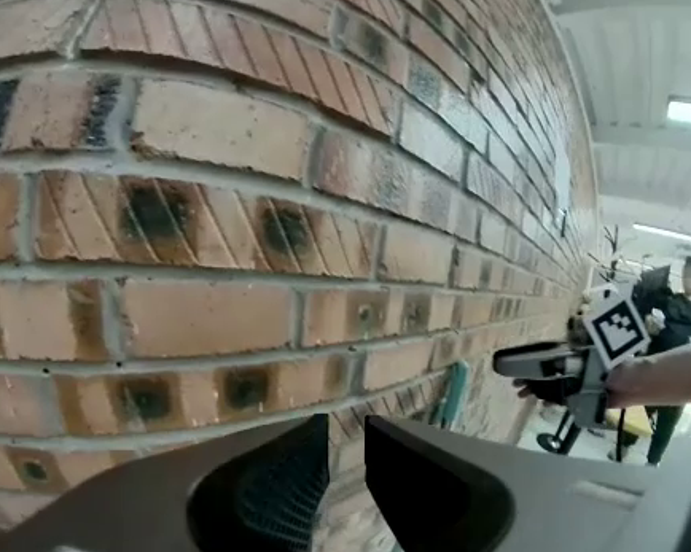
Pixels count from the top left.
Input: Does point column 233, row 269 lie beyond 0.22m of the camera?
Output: no
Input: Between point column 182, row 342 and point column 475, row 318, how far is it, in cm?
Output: 38.5cm
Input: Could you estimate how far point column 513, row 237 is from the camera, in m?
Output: 0.403m
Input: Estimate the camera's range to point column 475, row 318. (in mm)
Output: 354mm
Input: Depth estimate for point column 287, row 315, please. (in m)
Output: 0.172m
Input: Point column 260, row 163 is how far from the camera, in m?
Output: 0.146m
